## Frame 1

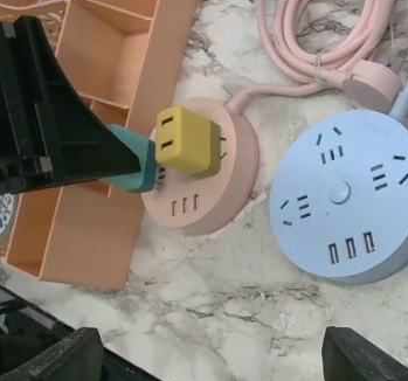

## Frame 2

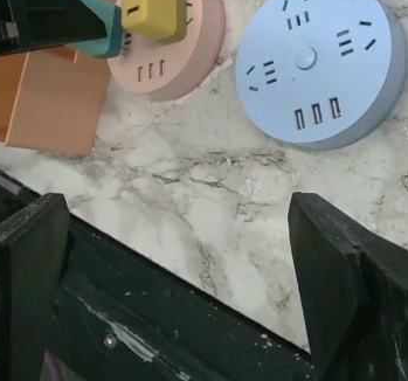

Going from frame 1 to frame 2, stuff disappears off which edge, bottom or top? top
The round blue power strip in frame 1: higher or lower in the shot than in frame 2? lower
